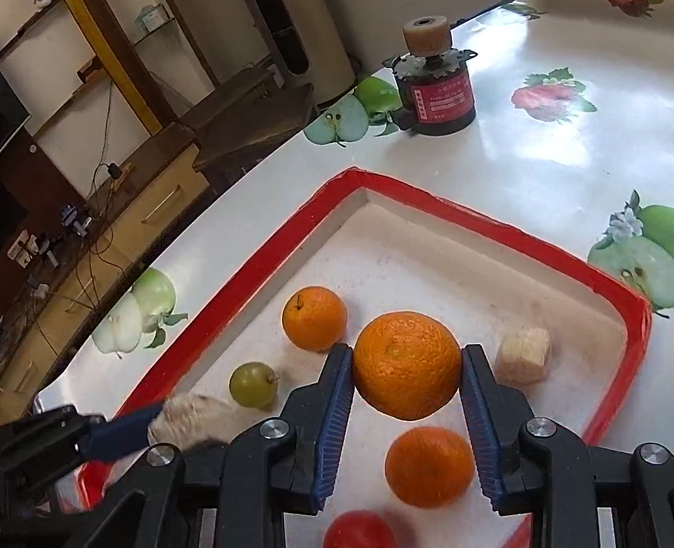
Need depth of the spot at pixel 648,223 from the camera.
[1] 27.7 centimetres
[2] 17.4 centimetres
2
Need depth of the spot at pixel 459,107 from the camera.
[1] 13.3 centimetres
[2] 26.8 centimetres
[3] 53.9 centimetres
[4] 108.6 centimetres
2
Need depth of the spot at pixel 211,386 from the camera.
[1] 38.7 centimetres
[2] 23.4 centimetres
2
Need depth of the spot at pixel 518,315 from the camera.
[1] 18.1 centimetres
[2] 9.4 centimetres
1
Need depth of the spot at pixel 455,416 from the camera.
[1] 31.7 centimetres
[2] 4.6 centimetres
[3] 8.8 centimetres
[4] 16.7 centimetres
4
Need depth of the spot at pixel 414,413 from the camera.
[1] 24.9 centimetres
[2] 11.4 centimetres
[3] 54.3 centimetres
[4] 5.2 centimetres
2
